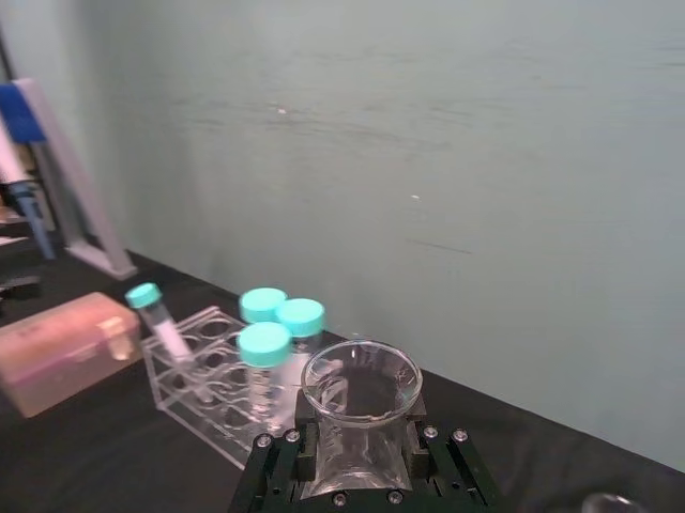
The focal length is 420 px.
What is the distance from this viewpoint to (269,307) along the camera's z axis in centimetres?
31.0

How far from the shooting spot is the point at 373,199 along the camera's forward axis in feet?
2.711

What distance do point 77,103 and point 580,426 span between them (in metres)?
1.640

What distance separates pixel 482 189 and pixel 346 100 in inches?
11.78

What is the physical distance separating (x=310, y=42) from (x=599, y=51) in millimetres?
479

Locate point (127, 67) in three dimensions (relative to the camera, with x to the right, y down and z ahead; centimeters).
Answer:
(-57.7, -51.6, 113.2)

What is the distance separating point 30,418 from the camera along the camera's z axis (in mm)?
372

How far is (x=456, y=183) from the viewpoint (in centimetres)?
71.4

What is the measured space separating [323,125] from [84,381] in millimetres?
610

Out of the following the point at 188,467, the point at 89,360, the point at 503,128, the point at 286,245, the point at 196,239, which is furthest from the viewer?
the point at 196,239

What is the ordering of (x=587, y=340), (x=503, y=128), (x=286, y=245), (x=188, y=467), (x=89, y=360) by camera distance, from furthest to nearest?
1. (x=286, y=245)
2. (x=587, y=340)
3. (x=503, y=128)
4. (x=89, y=360)
5. (x=188, y=467)

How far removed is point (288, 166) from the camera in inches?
36.37

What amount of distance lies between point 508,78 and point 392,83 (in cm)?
19.4

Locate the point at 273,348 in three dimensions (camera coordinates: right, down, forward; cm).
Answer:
(-4.2, 5.7, 26.5)

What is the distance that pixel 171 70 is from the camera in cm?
103.1

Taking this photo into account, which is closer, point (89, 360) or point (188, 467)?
point (188, 467)

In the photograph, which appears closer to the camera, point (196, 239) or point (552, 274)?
point (552, 274)

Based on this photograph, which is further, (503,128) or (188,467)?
(503,128)

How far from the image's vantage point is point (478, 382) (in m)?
0.846

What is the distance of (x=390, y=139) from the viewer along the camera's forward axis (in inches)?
29.84

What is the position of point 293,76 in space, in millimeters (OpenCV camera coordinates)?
(-92, -358, 828)

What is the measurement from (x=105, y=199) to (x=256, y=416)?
1473mm

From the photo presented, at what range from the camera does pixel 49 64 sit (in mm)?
1370
